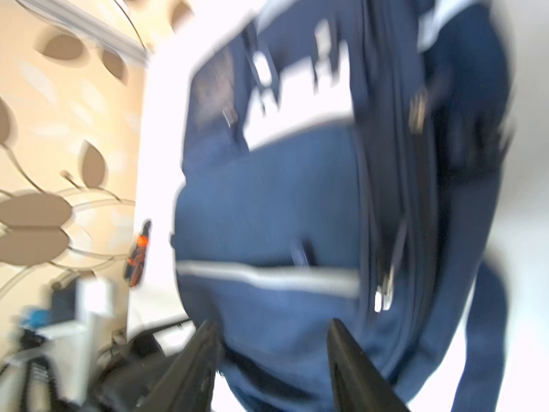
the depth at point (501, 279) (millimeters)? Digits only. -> 184
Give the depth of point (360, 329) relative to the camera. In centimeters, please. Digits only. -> 15.8
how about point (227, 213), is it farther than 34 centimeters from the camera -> no
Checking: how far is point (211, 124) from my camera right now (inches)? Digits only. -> 10.9
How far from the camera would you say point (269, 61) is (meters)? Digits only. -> 0.231
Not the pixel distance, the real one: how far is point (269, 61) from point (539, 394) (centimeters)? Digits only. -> 32.7
